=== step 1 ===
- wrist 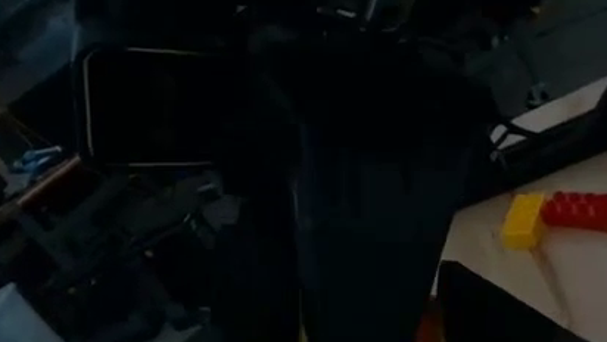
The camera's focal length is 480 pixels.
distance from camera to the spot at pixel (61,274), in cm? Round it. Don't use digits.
Two hundred ninety-seven centimetres
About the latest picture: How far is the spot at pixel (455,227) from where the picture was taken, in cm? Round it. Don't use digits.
Fifty-six centimetres
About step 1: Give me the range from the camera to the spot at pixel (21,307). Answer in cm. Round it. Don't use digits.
Three hundred five centimetres
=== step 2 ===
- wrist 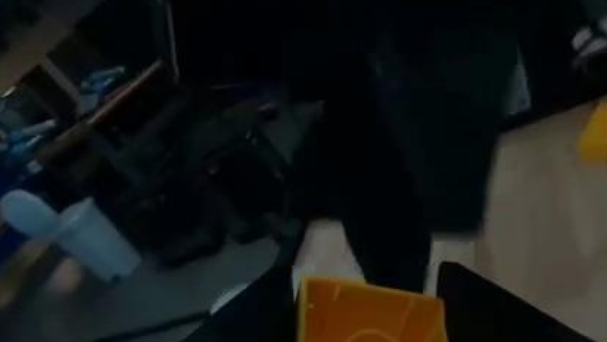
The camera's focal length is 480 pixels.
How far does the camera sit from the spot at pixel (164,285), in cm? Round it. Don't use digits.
Three hundred eight centimetres
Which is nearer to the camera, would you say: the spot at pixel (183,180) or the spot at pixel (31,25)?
The spot at pixel (183,180)
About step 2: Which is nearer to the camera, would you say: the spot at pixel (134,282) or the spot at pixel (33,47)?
The spot at pixel (134,282)
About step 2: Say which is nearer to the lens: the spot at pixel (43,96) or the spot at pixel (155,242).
The spot at pixel (155,242)
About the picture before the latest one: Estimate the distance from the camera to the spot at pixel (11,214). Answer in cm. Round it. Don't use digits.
Three hundred eleven centimetres
